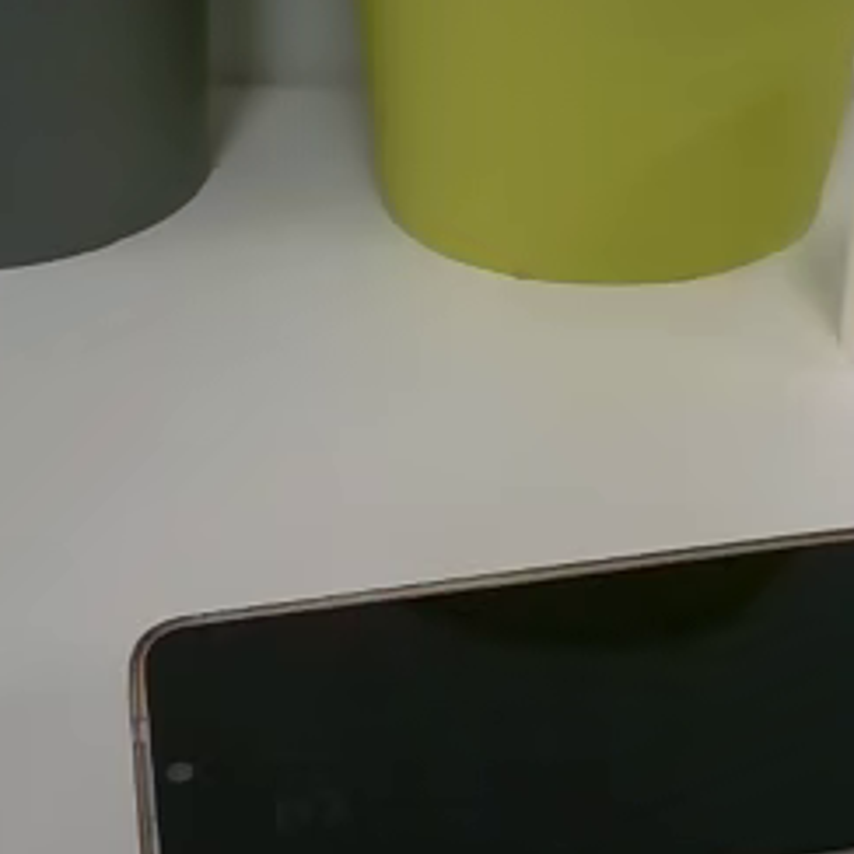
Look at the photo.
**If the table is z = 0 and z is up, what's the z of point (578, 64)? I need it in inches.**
It's 2.8 inches up.

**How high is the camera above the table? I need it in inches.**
It's 8.4 inches up.

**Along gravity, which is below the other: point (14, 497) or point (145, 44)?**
It's point (14, 497).

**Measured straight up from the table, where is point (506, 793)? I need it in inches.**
Its height is 1.5 inches.

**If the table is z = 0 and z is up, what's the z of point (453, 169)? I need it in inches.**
It's 1.3 inches up.

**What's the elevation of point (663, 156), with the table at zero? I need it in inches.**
Its height is 1.7 inches.

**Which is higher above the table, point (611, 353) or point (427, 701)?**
It's point (427, 701).

